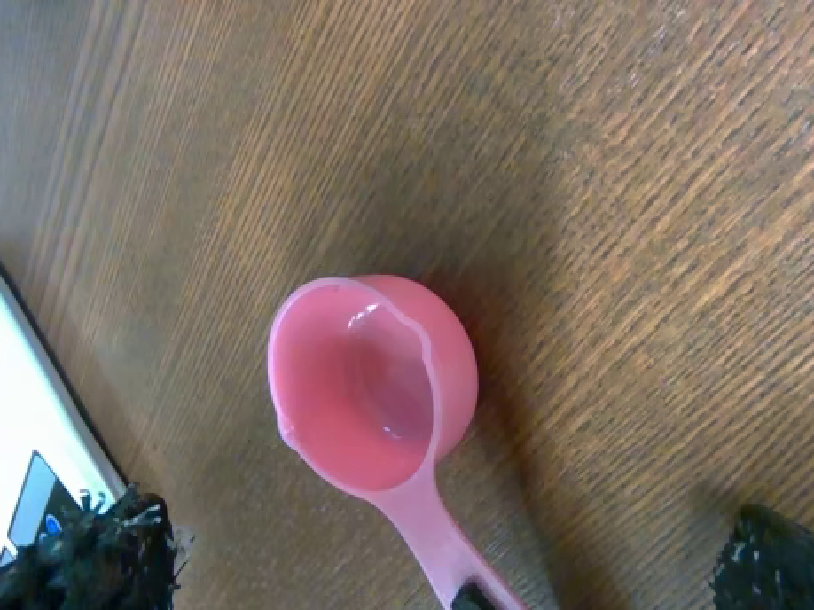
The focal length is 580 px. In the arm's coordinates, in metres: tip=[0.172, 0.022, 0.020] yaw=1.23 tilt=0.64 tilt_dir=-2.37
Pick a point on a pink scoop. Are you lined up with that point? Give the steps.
Pink scoop: pixel (373, 362)
Going straight down, the gripper lands at: (539, 464)
Gap right in the image: about -0.039 m
Gap up in the image: about 0.018 m
Image right, in the arm's axes = (cos(yaw), sin(yaw)) = (cos(1.23), sin(1.23)) = (0.334, 0.942)
Image up, in the arm's axes = (-sin(yaw), cos(yaw)) = (-0.942, 0.334)
Move = gap right * image right + gap up * image up = -0.039 * (0.334, 0.942) + 0.018 * (-0.942, 0.334) = (-0.030, -0.031) m
New position = tip + move = (0.172, 0.022) + (-0.030, -0.031) = (0.142, -0.009) m
Distance to move = sqrt((-0.030)^2 + (-0.031)^2) = 0.043 m
Lined up (within 0.02 m)? 0.043 >= 0.02, so no
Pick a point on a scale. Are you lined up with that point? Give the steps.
Scale: pixel (2, 461)
Going straight down, the gripper lands at: (539, 464)
Gap right in the image: about -0.229 m
Gap up in the image: about -0.047 m
Image right, in the arm's axes = (cos(yaw), sin(yaw)) = (cos(1.23), sin(1.23)) = (0.334, 0.942)
Image up, in the arm's axes = (-sin(yaw), cos(yaw)) = (-0.942, 0.334)
Move = gap right * image right + gap up * image up = -0.229 * (0.334, 0.942) + (-0.047) * (-0.942, 0.334) = (-0.032, -0.231) m
New position = tip + move = (0.172, 0.022) + (-0.032, -0.231) = (0.140, -0.209) m
Distance to move = sqrt((-0.032)^2 + (-0.231)^2) = 0.233 m
Lined up (within 0.02 m)? 0.233 >= 0.02, so no
